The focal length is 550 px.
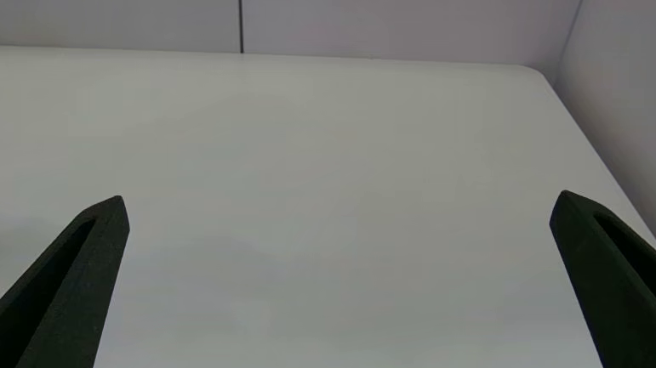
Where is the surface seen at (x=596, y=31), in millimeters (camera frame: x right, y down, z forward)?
(274, -154, 600)

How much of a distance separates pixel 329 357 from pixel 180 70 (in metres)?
0.43

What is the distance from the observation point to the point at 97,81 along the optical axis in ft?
1.95

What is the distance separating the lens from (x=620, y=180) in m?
0.53

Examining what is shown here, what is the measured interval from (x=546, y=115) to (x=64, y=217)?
46.4 cm

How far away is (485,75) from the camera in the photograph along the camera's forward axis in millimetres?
656

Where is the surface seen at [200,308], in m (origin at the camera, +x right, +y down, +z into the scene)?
(-0.079, 0.076, 0.327)

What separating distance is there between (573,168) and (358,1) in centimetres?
29.7

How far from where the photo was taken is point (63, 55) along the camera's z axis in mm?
651

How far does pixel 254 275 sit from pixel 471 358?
142 mm

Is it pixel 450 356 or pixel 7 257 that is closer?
pixel 450 356

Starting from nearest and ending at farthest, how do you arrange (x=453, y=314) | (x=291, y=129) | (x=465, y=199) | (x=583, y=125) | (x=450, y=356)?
1. (x=450, y=356)
2. (x=453, y=314)
3. (x=465, y=199)
4. (x=291, y=129)
5. (x=583, y=125)

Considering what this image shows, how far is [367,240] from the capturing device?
1.291ft

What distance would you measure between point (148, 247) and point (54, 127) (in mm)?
211

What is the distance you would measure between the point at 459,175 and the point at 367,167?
3.03 inches

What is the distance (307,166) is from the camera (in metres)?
0.47

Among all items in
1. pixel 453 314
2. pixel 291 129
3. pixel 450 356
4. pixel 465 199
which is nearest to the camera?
pixel 450 356

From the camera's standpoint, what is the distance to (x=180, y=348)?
30.0 centimetres

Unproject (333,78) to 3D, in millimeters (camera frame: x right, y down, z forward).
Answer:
(4, -116, 626)

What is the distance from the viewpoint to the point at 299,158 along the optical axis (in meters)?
0.48

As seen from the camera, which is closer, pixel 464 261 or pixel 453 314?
pixel 453 314

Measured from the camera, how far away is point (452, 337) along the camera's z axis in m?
0.32

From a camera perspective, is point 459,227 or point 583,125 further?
point 583,125
